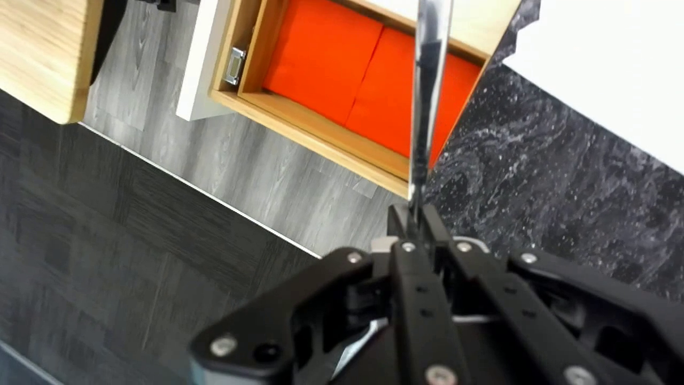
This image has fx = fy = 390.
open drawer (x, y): (320, 147)
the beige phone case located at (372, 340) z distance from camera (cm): not found
